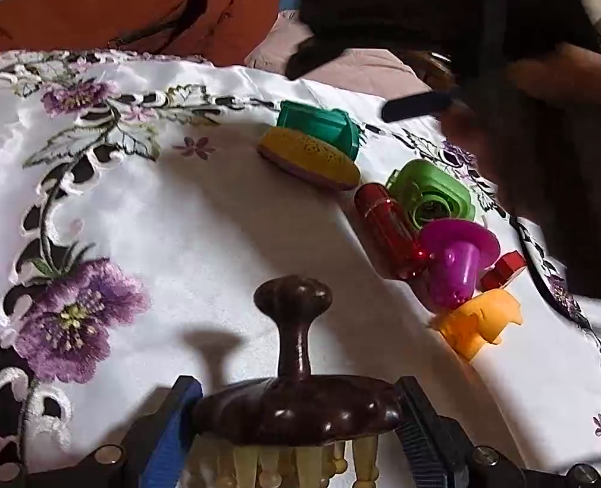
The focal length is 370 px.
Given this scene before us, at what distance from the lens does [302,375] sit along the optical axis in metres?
0.098

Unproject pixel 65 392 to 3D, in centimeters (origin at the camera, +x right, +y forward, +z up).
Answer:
(-8.5, 10.4, -5.1)

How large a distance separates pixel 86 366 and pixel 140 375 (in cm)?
2.1

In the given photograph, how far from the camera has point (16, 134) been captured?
0.192 meters

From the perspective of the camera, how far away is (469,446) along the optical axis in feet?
0.236

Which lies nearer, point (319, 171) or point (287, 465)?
point (287, 465)

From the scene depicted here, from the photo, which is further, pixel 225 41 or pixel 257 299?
pixel 225 41

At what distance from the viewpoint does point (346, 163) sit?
253mm

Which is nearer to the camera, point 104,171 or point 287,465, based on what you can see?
point 287,465

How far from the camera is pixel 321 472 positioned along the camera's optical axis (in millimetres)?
84

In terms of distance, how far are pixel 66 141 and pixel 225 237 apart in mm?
133

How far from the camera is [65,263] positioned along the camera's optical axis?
0.460 feet

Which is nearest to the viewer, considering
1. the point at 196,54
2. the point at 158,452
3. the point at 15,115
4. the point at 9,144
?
the point at 158,452

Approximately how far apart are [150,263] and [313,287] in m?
0.087

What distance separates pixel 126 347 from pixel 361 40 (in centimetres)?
17.2

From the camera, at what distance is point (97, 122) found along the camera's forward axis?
22.3 centimetres

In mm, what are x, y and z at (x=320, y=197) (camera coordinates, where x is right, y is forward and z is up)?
(13, 246, 31)

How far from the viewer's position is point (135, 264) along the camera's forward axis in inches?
6.08

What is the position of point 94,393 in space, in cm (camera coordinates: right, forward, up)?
(-7.4, 10.8, -5.2)

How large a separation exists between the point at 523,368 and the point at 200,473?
0.211 m

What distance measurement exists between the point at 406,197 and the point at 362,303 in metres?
0.094

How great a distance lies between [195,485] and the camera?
0.099 m

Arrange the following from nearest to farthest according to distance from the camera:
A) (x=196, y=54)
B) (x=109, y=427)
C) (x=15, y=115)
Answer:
(x=109, y=427) < (x=15, y=115) < (x=196, y=54)
